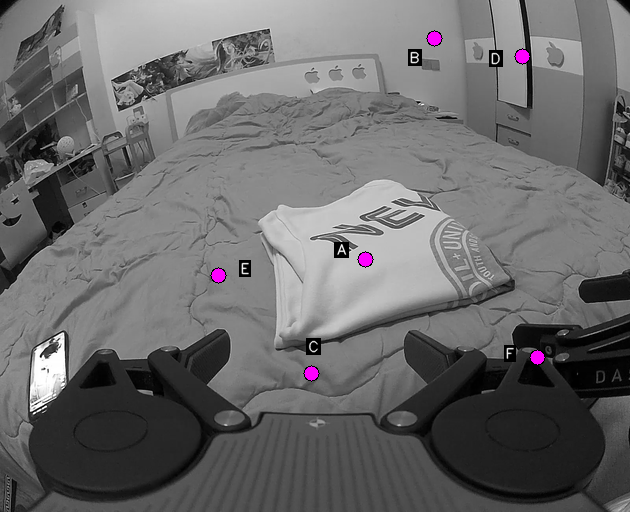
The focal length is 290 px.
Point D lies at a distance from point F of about 202 centimetres.
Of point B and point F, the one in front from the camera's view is point F.
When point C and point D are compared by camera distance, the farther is point D.
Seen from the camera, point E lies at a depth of 35 centimetres.
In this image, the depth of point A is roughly 29 centimetres.
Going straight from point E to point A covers 19 centimetres.
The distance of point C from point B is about 245 centimetres.
